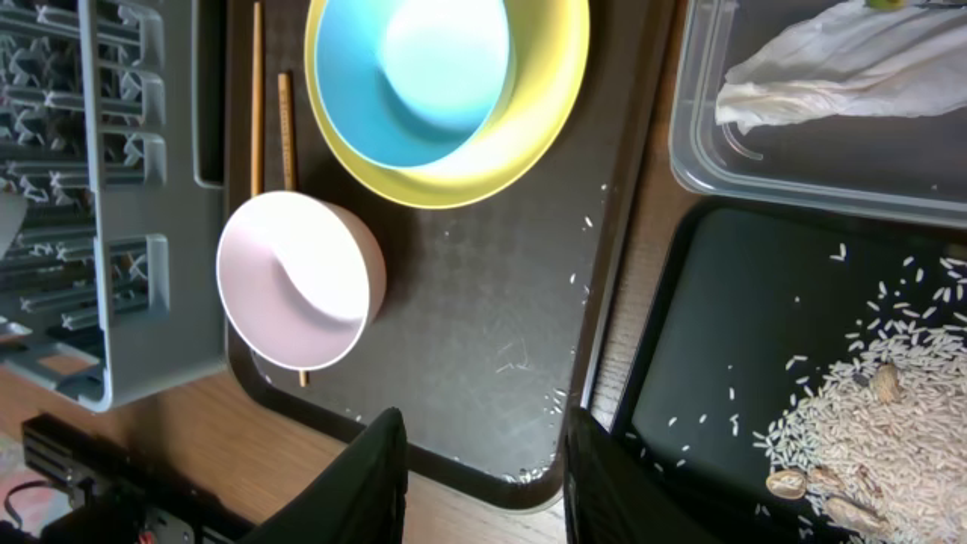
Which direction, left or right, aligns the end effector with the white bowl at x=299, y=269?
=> left
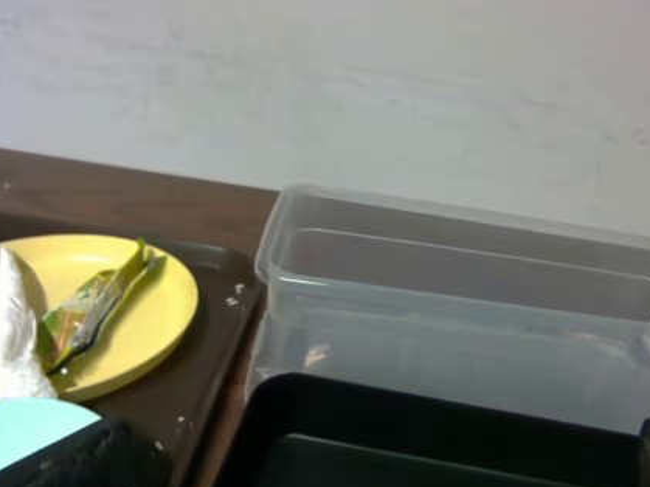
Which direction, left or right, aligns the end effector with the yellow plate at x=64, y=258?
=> left
